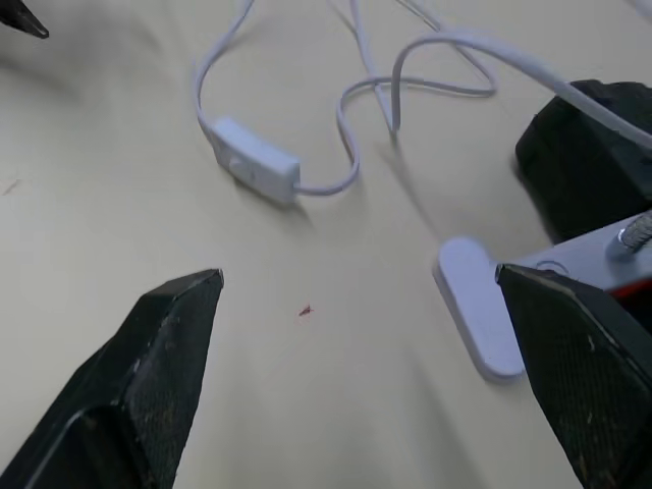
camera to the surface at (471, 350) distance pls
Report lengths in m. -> Depth: 0.199 m.
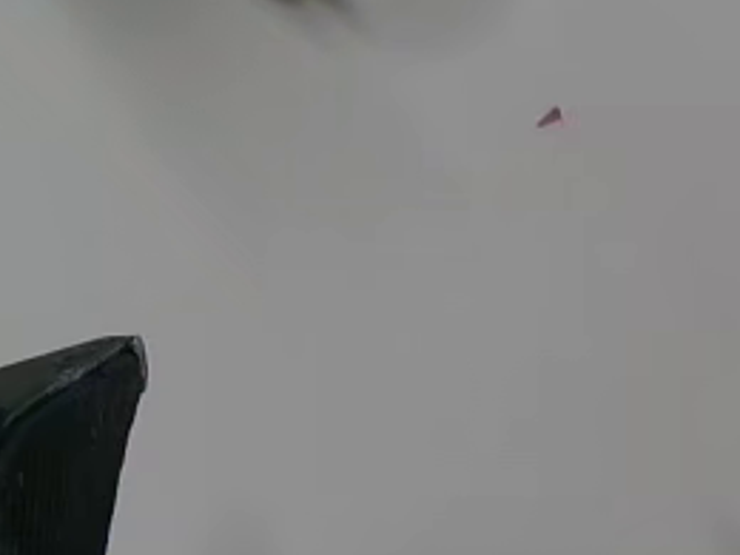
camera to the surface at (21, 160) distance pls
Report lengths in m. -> Depth: 0.222 m.
